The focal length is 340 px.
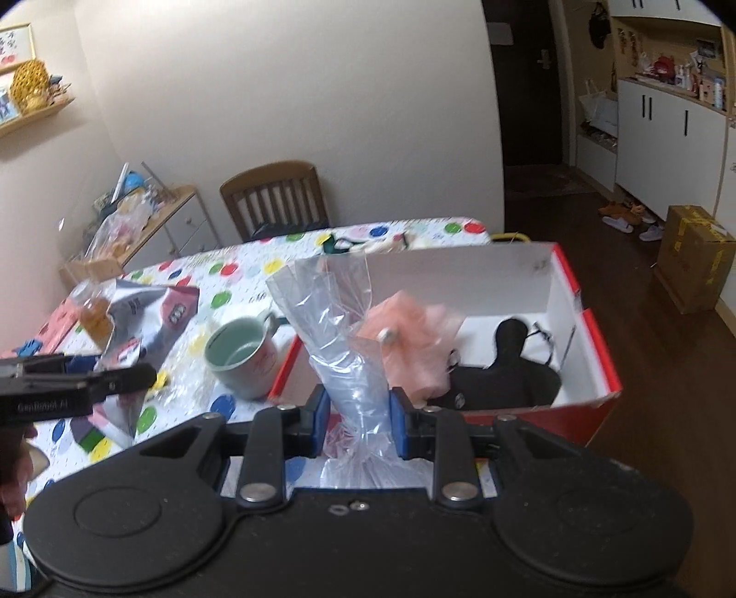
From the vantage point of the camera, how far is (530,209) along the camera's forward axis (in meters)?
1.984

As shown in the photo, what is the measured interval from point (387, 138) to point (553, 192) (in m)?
1.646

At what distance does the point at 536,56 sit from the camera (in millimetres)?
1847

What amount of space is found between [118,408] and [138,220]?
101.2 centimetres

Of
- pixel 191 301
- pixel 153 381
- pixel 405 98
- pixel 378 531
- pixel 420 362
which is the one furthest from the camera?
pixel 405 98

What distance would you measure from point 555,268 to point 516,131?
2.642 metres

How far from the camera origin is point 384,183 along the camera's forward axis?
124.5 centimetres

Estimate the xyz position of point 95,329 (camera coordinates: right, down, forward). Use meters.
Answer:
(-0.388, 0.022, 0.389)

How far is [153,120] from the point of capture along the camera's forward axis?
1.039 metres

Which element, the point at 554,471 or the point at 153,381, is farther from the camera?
the point at 153,381

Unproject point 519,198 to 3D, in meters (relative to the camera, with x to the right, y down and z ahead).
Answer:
(1.090, -0.798, 2.107)

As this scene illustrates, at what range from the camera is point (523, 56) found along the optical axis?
1875mm

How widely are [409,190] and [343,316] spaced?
123.3cm

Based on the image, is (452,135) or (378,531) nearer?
(378,531)

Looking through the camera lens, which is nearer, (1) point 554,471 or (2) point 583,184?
(1) point 554,471

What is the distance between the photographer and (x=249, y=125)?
1091 mm

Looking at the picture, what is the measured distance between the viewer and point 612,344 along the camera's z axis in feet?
3.596

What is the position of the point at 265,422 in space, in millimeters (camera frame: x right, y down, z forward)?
(-29, 32, 96)

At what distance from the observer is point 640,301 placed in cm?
120.2

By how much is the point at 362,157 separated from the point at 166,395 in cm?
106.4

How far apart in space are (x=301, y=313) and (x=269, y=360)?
0.253 m

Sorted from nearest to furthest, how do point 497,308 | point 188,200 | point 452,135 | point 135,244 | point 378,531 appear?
point 378,531
point 497,308
point 135,244
point 452,135
point 188,200

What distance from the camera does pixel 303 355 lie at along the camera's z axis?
31.1cm
